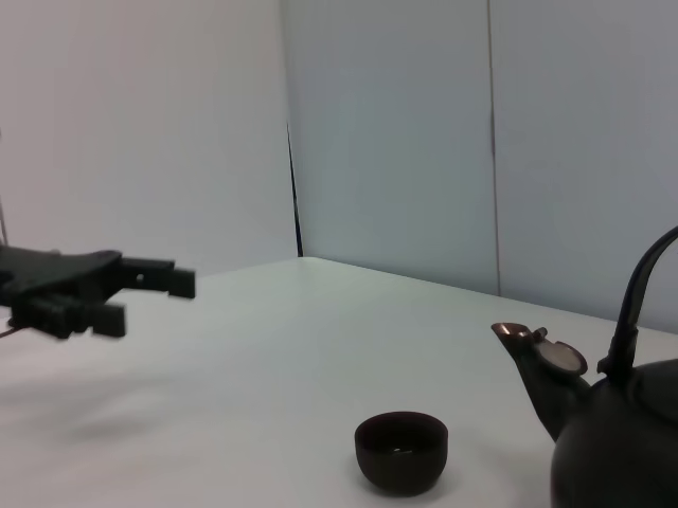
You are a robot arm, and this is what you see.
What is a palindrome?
A palindrome is a word or phrase that reads the same forwards and backwards.
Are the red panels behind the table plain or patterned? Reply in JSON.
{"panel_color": "pale grey", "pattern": "plain", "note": "the panels are not red"}
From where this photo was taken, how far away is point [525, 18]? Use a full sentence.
The camera is separated from point [525, 18] by 617 mm.
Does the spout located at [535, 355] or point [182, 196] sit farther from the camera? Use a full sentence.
In this photo, of the spout located at [535, 355] and point [182, 196], the more distant one is point [182, 196].
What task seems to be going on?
A robot seems to be getting ready to pour from a kettle into a small cup.
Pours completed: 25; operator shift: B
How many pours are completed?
25 pours have been completed.
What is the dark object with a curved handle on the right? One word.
Kettle
